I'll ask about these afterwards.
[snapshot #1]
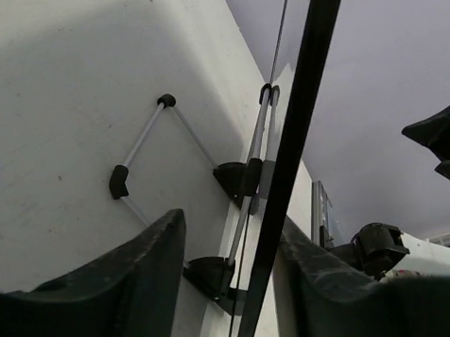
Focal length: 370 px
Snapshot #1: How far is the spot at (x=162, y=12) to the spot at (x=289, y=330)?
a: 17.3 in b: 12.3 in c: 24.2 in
a: 17.3 in
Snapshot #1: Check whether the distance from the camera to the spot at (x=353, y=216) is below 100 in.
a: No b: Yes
b: Yes
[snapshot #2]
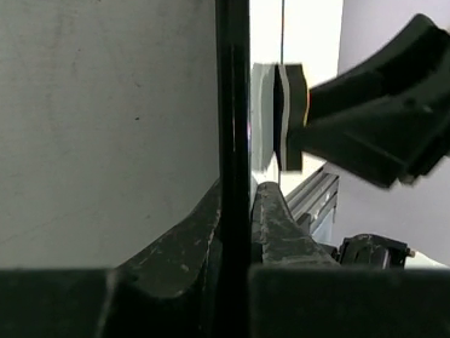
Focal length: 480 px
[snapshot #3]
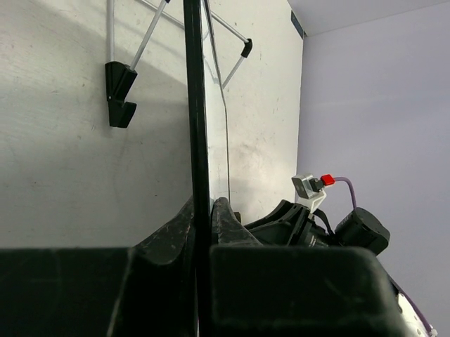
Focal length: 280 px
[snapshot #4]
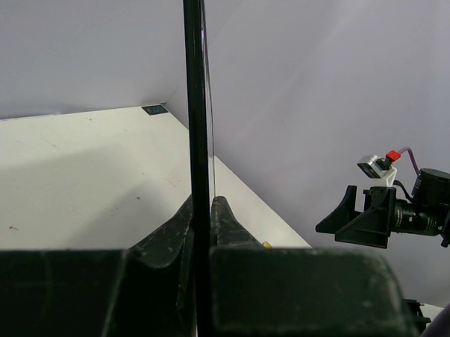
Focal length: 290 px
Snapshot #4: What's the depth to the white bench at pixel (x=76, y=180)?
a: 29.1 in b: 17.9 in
b: 17.9 in
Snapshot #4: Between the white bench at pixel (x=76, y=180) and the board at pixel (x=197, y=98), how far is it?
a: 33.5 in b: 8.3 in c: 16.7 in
c: 16.7 in
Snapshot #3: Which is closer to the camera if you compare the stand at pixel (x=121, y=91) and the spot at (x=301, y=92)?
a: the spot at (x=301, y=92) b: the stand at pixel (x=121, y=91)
b: the stand at pixel (x=121, y=91)
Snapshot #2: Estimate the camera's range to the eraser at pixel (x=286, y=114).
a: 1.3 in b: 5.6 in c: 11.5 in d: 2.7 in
c: 11.5 in
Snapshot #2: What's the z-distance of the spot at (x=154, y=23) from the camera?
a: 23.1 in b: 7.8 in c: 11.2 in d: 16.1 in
c: 11.2 in
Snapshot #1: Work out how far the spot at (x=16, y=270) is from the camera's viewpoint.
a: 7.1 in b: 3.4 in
a: 7.1 in
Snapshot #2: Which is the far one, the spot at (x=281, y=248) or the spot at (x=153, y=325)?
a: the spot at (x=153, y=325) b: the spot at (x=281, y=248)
b: the spot at (x=281, y=248)
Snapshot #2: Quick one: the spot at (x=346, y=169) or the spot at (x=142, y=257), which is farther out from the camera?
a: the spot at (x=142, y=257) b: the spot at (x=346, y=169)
b: the spot at (x=346, y=169)
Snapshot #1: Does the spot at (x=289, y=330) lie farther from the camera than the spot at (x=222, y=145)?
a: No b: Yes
a: No
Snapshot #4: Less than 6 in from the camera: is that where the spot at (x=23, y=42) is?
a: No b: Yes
a: No
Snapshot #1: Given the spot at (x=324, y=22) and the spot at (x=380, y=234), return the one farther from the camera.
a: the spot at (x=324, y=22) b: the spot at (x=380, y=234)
b: the spot at (x=380, y=234)
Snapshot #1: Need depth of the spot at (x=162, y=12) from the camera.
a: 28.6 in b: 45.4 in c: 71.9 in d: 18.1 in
d: 18.1 in
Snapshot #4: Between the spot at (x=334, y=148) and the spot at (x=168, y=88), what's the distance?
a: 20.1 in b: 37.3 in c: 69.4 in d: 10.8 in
a: 20.1 in
